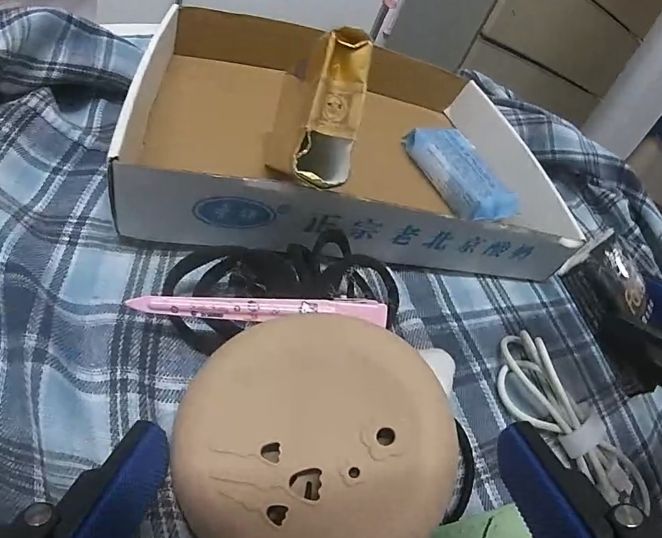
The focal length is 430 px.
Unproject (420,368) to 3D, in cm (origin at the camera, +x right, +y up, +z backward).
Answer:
(2.5, -2.8, -11.7)

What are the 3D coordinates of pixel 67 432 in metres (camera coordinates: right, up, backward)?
(-0.076, -0.045, -0.099)

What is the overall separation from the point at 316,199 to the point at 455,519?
0.126 m

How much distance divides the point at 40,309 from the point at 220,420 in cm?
7.4

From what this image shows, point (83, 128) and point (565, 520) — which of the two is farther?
point (83, 128)

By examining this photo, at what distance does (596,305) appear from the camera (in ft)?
0.477

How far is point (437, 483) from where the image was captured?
0.102m

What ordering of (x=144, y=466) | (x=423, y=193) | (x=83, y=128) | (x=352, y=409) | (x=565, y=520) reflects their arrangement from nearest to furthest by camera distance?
(x=565, y=520) → (x=144, y=466) → (x=352, y=409) → (x=83, y=128) → (x=423, y=193)

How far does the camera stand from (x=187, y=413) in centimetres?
10.9

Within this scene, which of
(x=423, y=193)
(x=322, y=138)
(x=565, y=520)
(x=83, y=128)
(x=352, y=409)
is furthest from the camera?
(x=423, y=193)

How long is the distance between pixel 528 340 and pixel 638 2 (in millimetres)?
1239

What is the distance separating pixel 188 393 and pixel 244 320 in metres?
0.033

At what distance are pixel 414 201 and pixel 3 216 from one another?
8.28 inches

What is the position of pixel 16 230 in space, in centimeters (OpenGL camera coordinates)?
(-12.5, 1.8, -13.6)

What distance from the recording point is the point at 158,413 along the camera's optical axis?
0.401ft

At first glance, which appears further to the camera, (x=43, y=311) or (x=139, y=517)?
(x=43, y=311)

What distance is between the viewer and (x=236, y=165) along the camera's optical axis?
207 millimetres

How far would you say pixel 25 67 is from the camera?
163 mm

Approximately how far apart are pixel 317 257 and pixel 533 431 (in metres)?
0.096

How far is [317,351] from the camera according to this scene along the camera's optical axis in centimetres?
11.8

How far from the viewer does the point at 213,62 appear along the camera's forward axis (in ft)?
0.886

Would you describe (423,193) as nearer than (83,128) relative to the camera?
No

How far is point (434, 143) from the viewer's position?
0.844ft
